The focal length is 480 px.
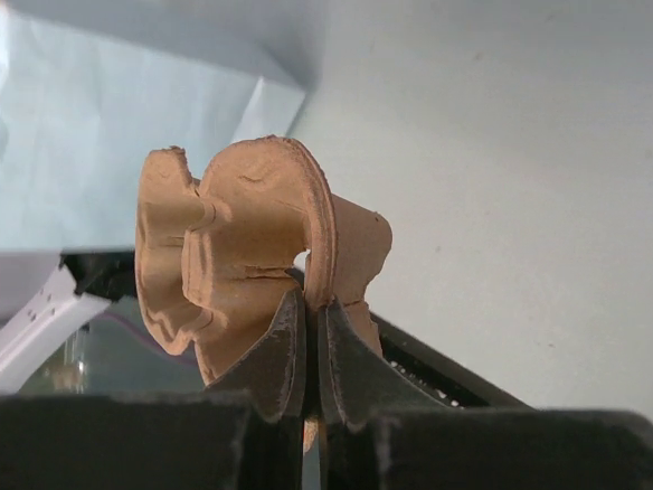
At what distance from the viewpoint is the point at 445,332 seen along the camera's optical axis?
43.3cm

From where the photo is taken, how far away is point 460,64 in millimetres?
397

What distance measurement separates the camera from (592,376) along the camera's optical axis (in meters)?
0.360

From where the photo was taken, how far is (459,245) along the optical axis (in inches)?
16.35

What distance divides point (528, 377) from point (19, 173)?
44.3 centimetres

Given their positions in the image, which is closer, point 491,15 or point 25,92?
point 25,92

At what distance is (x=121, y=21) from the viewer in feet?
1.299

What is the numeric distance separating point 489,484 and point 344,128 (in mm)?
465

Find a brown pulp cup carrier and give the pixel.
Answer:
(232, 235)

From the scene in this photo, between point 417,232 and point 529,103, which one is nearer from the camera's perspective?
point 529,103

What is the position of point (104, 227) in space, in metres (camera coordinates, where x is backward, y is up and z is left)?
(-0.458, 0.017, 0.213)

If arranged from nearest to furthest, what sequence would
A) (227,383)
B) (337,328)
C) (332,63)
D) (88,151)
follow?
(227,383), (337,328), (88,151), (332,63)

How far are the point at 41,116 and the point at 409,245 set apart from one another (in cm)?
32.3

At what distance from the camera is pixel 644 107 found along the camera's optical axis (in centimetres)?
32.1

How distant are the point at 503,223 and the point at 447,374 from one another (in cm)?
14.7

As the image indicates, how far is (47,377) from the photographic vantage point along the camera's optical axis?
872 mm

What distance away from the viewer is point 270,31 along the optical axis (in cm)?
52.6

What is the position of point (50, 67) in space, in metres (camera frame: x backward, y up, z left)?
(-0.350, 0.131, 0.204)
